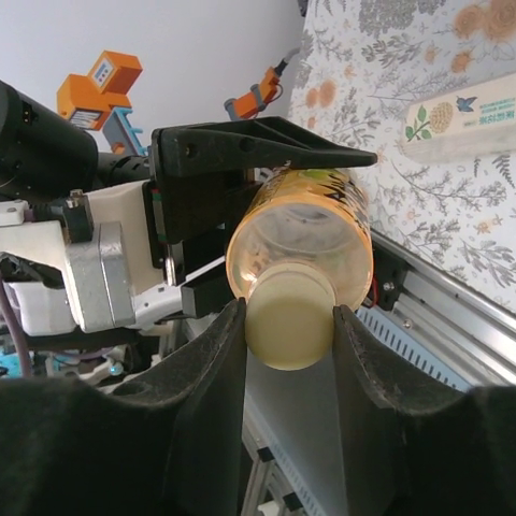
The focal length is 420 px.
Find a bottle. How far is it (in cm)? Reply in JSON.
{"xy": [290, 273], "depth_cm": 13.9}
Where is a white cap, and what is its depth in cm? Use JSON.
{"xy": [290, 303], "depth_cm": 13.5}
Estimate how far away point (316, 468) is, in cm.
69.8
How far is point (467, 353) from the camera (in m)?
0.444
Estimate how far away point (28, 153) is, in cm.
22.7
